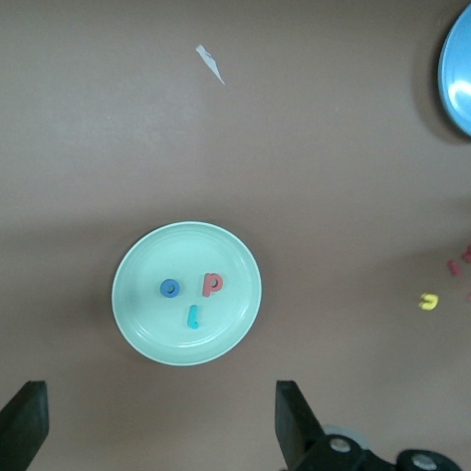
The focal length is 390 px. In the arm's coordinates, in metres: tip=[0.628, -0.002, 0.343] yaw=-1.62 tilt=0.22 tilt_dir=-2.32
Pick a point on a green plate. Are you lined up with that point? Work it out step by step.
Green plate: at (176, 324)
Where the gripper would land: (132, 232)
Offset right in the picture ≈ 0.051 m
Offset up in the picture ≈ -0.130 m
Picture right, in the arm's axes = (cos(yaw), sin(yaw)) = (cos(-1.62), sin(-1.62)) = (-0.049, -0.999)
Picture up, in the arm's axes = (-sin(yaw), cos(yaw)) = (0.999, -0.049)
Move = offset right × picture right + offset up × picture up = 0.051 × (-0.049, -0.999) + (-0.130) × (0.999, -0.049) = (-0.132, -0.045) m
Goal = tip + move = (0.628, -0.002) + (-0.132, -0.045) = (0.496, -0.047) m
Length of the move = √((-0.132)² + (-0.045)²) = 0.139 m
Lined up (within 0.02 m)? 0.139 ≥ 0.02, so no
